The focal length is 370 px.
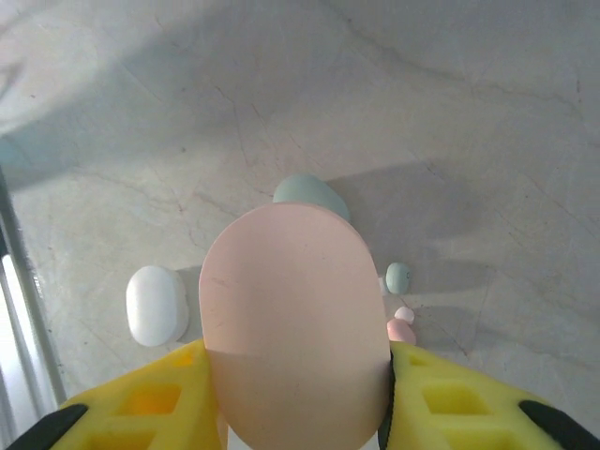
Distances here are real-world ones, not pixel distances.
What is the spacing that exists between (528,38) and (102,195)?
0.368m

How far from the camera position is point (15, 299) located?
324 mm

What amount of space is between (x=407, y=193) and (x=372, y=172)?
3.0 centimetres

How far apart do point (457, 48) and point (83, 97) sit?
1.127 ft

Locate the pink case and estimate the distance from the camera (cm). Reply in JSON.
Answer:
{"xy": [293, 323], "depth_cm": 7.8}

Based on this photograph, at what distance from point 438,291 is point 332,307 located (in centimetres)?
19.4

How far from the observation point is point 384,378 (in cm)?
7.1

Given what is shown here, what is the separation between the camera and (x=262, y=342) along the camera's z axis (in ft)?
0.257

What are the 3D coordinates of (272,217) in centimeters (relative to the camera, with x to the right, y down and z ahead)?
(-0.5, -0.2, 7.7)

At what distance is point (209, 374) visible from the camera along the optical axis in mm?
74

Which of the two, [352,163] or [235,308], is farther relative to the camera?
[352,163]

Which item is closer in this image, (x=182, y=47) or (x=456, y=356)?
(x=456, y=356)

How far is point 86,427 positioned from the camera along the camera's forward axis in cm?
5.8

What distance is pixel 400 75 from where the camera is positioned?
0.946 ft

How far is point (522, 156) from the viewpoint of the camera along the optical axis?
0.254 metres

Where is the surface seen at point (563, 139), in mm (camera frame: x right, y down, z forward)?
(184, -60, 250)

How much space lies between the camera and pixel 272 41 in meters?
0.323
